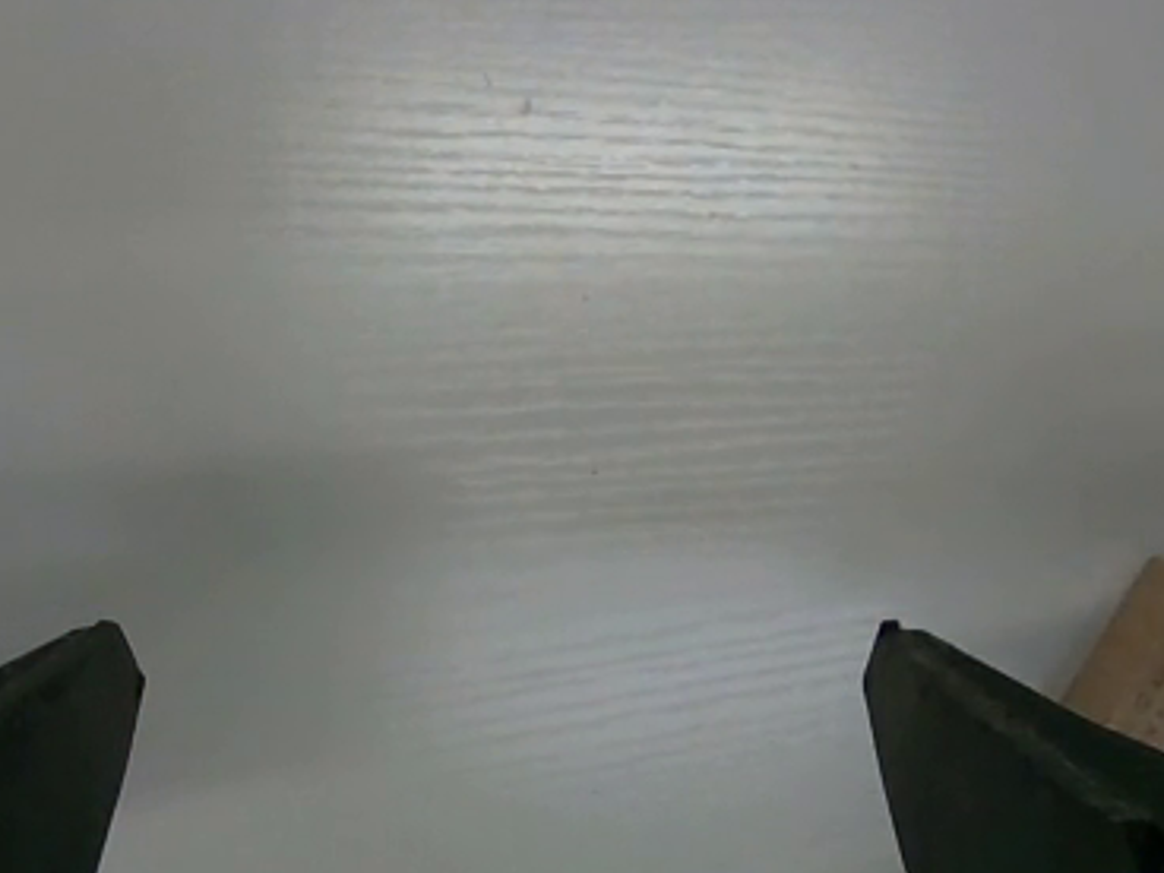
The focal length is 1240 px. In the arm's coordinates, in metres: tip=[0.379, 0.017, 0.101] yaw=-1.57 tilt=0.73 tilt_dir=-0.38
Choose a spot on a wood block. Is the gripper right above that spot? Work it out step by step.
Wood block: pixel (1152, 662)
Where the gripper would land: (355, 507)
Error right in the picture ~ 0.192 m
Error up in the picture ~ -0.052 m
Picture right, in the arm's axes = (cos(yaw), sin(yaw)) = (cos(-1.57), sin(-1.57)) = (0.001, -1.000)
Picture up, in the arm's axes = (-sin(yaw), cos(yaw)) = (1.000, 0.001)
Move = error right * picture right + error up * picture up = 0.192 * (0.001, -1.000) + (-0.052) * (1.000, 0.001) = (-0.052, -0.192) m
New position = tip + move = (0.379, 0.017) + (-0.052, -0.192) = (0.327, -0.175) m
Distance to move = sqrt((-0.052)**2 + (-0.192)**2) = 0.199 m
Lined up (within 0.02 m)? 0.199 >= 0.02, so no
